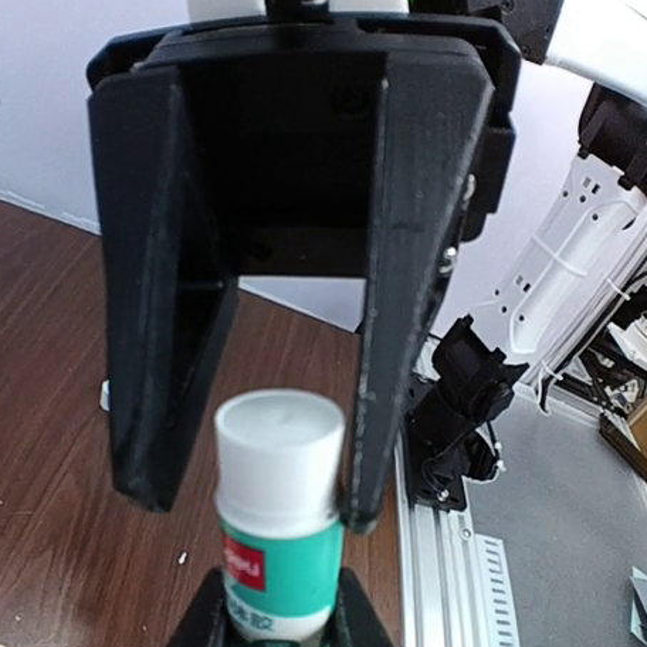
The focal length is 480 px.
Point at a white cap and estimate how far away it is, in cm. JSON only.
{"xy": [280, 437], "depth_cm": 6.0}
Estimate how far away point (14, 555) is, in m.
0.27
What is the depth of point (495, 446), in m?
0.53
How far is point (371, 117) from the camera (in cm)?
8.8
